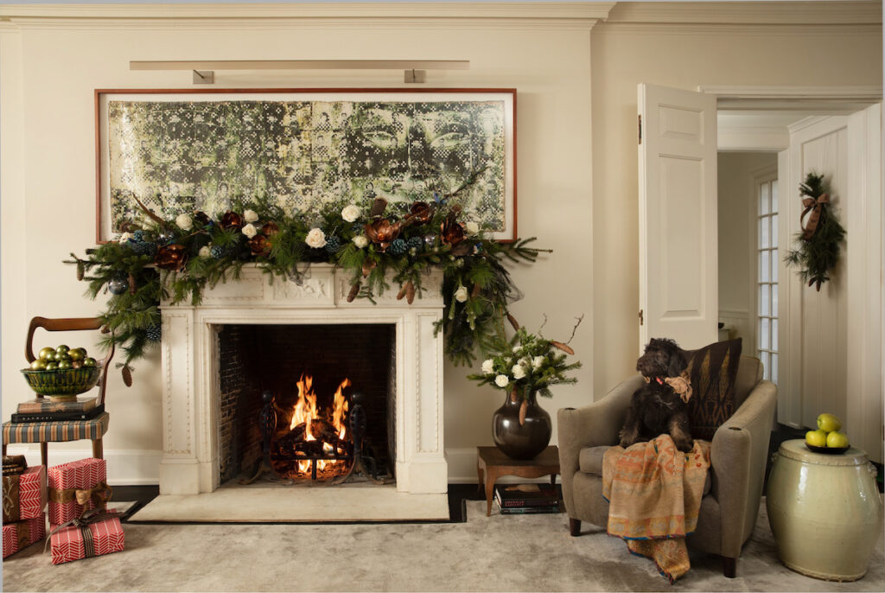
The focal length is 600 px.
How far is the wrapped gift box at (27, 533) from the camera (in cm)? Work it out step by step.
Edges: (2, 541), (46, 530)
Physical size ≈ 20.6 cm
Size in the image = √((46 - 2)² + (541 - 530)²) = 45 px
Depth = focal length × physical size / size in the image = 600 × 20.6 / 45 = 274.7 cm
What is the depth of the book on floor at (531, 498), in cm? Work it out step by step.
Edges: (494, 496), (560, 496)
Physical size ≈ 34.8 cm
Size in the image = 560 - 494 = 66 px
Depth = focal length × physical size / size in the image = 600 × 34.8 / 66 = 316.4 cm
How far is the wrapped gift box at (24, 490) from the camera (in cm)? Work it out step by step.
Edges: (29, 466), (29, 519)
Physical size ≈ 23.8 cm
Size in the image = 519 - 466 = 53 px
Depth = focal length × physical size / size in the image = 600 × 23.8 / 53 = 269.4 cm
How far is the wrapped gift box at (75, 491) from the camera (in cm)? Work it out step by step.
Edges: (104, 459), (50, 525)
Physical size ≈ 40.1 cm
Size in the image = √((104 - 50)² + (525 - 459)²) = 85 px
Depth = focal length × physical size / size in the image = 600 × 40.1 / 85 = 283.1 cm
